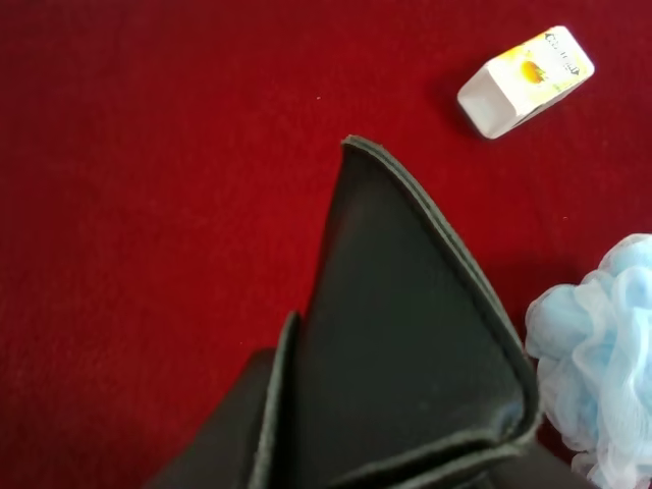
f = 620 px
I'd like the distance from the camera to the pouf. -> 13.1 inches
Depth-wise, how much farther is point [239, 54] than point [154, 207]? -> 2.1 inches
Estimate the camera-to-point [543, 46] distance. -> 16.7 inches
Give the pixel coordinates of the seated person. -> no seated person in view
